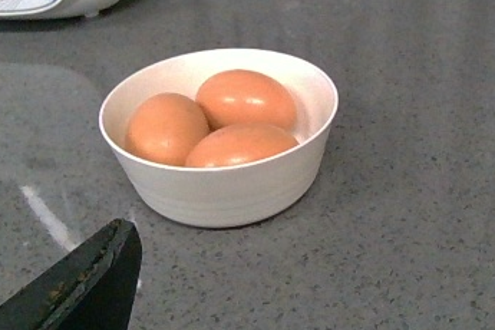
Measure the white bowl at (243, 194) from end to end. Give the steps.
Physical size ≈ 10.5 cm
Endpoints: (105, 138), (326, 138)
Apparent size = 326 - 105 = 221 px
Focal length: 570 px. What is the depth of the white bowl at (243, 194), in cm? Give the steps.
Distance from the camera = focal length × physical size / apparent size = 570 × 10.5 / 221 = 27.1 cm
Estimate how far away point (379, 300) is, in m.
0.24
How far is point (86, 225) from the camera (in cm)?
28.0
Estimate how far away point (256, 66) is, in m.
0.33
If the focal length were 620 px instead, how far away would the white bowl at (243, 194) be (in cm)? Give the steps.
Distance from the camera = focal length × physical size / apparent size = 620 × 10.5 / 221 = 29.5 cm
